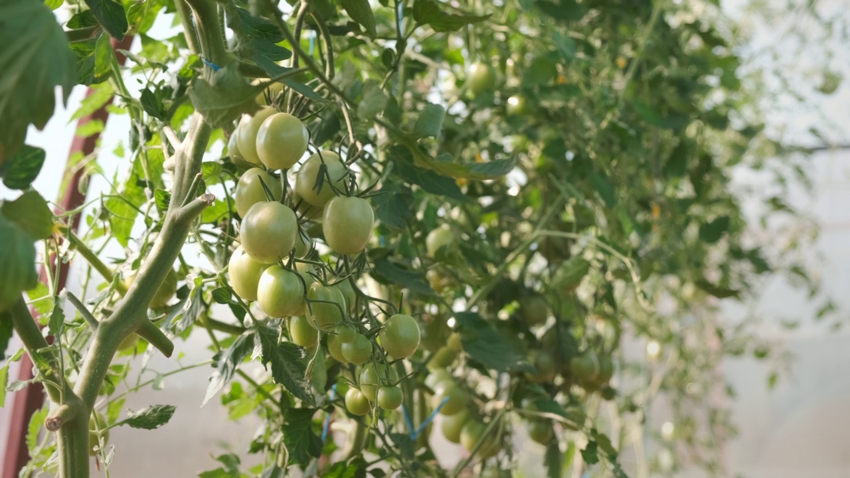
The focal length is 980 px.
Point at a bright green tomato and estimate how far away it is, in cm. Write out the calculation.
Pixel: (269, 232)
Endpoints: (259, 262), (277, 202)
Apparent size = √((277 - 259)² + (262 - 202)²) = 63 px
Actual size ≈ 3.4 cm
Distance from the camera = focal length · actual size / apparent size = 980 · 3.4 / 63 = 52.9 cm
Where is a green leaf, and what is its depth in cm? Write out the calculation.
Pixel: (285, 363)
Endpoints: (260, 326), (312, 404)
Apparent size = √((312 - 260)² + (404 - 326)²) = 94 px
Actual size ≈ 6.0 cm
Distance from the camera = focal length · actual size / apparent size = 980 · 6.0 / 94 = 62.6 cm
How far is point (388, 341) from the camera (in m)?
0.628
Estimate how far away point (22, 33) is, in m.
0.437
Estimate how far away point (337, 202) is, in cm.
57.6
